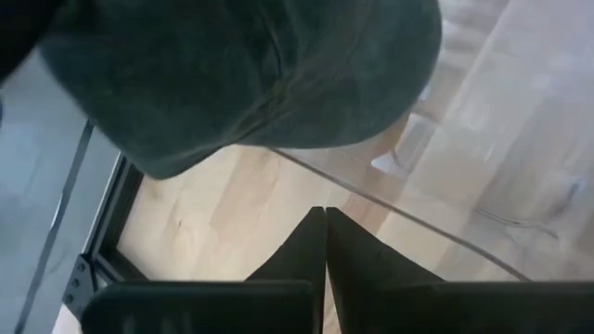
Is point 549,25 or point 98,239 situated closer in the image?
point 549,25

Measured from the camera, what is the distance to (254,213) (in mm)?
255

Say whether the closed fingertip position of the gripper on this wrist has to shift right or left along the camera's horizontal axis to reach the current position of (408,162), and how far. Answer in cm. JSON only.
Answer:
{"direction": "right", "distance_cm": 6.6}

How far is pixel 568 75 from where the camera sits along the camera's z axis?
17.3cm

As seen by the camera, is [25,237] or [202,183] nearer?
[202,183]

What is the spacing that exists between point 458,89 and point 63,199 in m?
2.183

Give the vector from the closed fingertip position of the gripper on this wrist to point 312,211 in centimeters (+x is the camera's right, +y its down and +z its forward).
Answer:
(-0.6, -0.5, -0.8)

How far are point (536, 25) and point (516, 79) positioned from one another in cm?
3.3

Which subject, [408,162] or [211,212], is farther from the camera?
[211,212]

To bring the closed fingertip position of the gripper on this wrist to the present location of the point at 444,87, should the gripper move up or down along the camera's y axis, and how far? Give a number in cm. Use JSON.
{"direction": "up", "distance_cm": 7.4}

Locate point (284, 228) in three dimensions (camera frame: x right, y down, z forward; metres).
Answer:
(-0.012, 0.048, 0.244)

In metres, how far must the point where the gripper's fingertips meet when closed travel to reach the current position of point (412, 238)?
0.121

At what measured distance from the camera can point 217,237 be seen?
27.0cm

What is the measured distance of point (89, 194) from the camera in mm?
1675

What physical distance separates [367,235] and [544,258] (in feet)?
0.532

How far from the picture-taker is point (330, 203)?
0.229 m

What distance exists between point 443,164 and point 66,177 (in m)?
2.151

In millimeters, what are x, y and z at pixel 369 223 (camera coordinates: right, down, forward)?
(51, 39, 217)

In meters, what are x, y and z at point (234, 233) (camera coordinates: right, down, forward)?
(-0.057, 0.056, 0.263)

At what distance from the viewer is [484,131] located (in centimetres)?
19.0

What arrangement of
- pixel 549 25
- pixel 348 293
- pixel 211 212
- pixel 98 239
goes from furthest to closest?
1. pixel 98 239
2. pixel 211 212
3. pixel 549 25
4. pixel 348 293

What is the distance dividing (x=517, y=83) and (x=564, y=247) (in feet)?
0.331

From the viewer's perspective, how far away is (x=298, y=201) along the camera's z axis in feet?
0.787

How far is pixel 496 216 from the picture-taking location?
186mm

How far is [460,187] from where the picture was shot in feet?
0.638

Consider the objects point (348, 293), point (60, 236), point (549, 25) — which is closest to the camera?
point (348, 293)

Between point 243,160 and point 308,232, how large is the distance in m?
0.187
